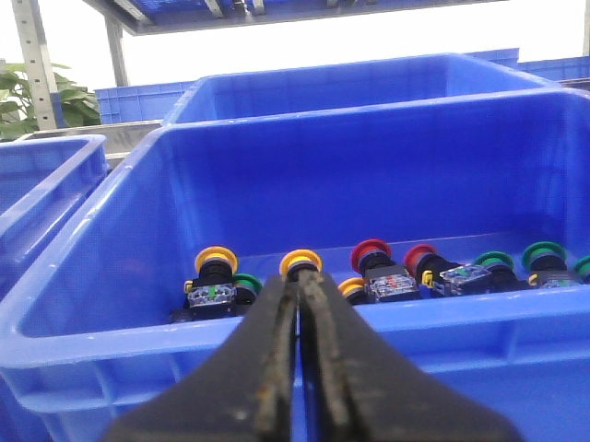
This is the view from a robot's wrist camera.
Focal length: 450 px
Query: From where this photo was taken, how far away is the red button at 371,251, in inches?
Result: 16.0 inches
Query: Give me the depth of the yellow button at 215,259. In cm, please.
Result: 40.4 centimeters
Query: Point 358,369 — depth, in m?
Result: 0.070 meters
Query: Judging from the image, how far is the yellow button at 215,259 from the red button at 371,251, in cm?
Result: 14.0 centimeters
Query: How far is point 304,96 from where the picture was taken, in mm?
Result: 772 millimeters
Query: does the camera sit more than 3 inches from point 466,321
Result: Yes
